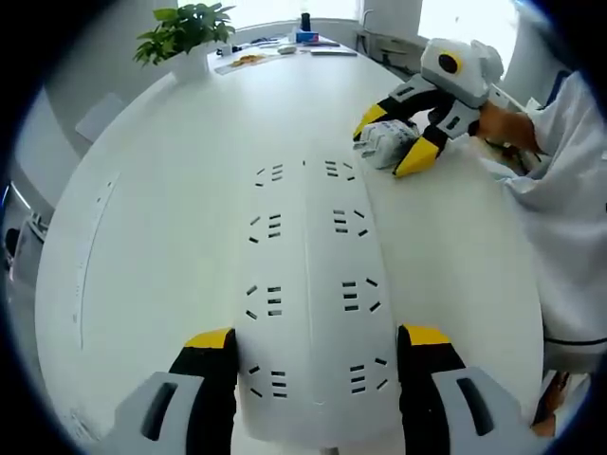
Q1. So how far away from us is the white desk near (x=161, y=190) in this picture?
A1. 18.4 cm

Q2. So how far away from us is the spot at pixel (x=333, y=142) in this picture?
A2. 20.4 cm

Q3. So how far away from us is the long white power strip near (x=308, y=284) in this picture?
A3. 10.5 cm

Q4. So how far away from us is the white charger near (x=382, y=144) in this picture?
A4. 16.5 cm

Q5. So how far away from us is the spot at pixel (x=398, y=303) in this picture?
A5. 12.7 cm

